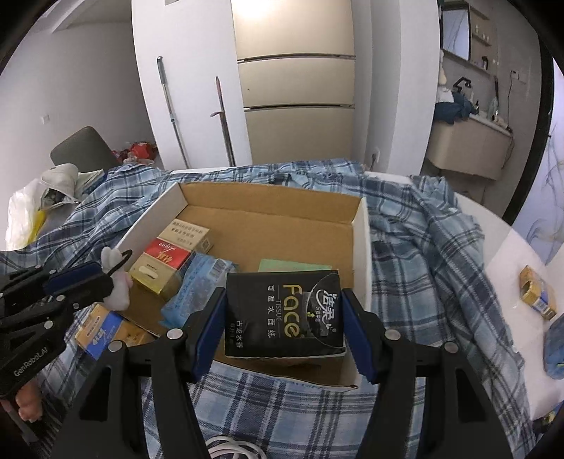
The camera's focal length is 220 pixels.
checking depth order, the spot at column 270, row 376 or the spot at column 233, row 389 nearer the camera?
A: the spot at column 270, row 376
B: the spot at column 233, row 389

A

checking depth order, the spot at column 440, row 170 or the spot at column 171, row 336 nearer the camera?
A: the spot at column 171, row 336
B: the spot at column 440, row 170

A

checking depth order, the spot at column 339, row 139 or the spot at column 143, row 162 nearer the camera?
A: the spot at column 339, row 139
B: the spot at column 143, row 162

A

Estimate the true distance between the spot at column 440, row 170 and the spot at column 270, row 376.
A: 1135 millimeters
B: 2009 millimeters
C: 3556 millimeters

B

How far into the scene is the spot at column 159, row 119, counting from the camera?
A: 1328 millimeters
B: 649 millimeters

A

